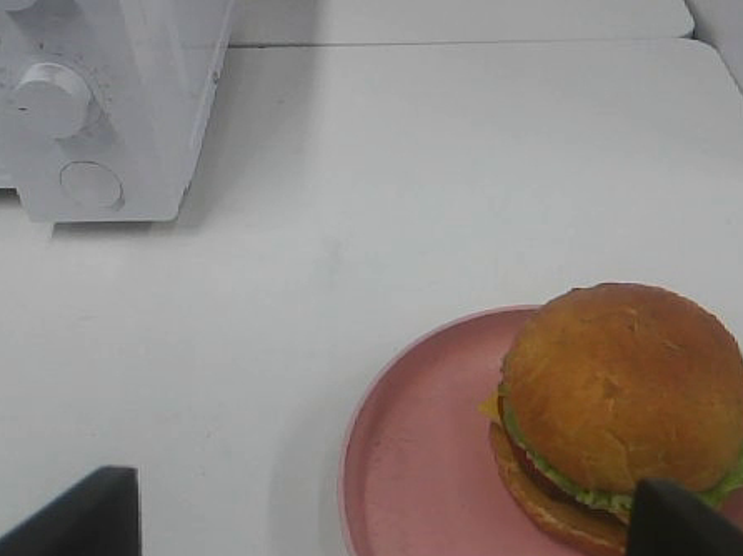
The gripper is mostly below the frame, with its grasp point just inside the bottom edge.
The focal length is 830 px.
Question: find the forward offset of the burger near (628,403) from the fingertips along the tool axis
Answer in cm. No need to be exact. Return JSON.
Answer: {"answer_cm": 18}

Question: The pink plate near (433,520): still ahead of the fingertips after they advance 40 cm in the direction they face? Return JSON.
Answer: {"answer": false}

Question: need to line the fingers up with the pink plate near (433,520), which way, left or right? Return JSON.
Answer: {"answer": "right"}

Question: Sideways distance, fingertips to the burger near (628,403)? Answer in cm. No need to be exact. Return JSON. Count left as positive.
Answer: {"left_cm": -9}

